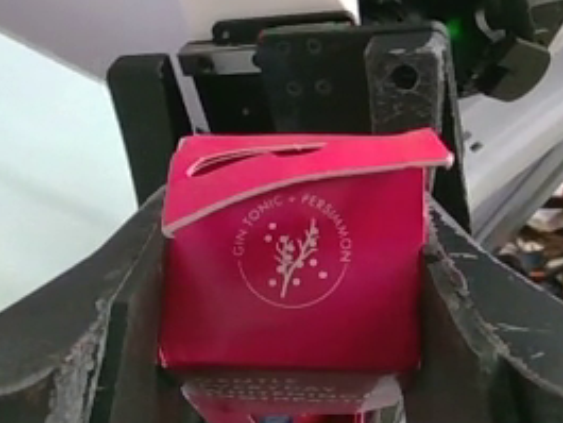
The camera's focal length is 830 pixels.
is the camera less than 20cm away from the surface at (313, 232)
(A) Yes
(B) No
(A) Yes
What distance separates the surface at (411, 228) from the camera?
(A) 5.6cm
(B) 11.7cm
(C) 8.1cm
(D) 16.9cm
(B) 11.7cm
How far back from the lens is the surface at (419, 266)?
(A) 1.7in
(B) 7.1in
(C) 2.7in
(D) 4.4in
(D) 4.4in
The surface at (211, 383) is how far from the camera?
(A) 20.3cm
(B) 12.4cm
(B) 12.4cm
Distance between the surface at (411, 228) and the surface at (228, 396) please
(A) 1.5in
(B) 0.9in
(A) 1.5in
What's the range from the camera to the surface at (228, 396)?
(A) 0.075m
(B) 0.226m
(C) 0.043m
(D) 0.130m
(D) 0.130m
